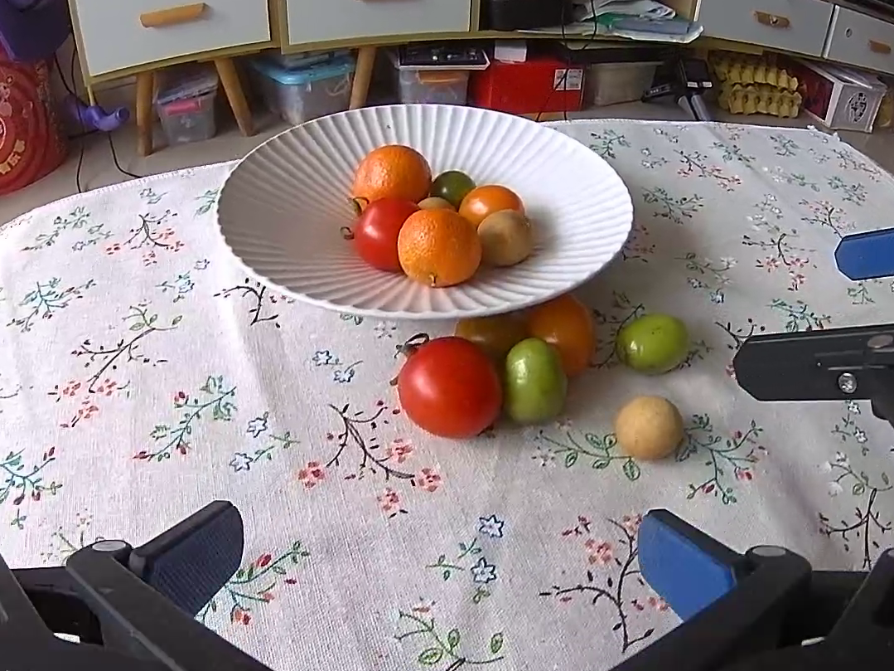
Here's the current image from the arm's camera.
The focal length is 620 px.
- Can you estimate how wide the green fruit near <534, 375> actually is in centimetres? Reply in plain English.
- Around 2.3 centimeters, I'd say.
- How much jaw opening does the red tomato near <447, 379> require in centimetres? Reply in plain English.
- My estimate is 3.5 centimeters.
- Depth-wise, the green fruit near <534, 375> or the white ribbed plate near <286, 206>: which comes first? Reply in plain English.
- The green fruit, I think.
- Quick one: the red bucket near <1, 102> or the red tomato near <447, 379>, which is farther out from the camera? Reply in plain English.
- I think the red bucket.
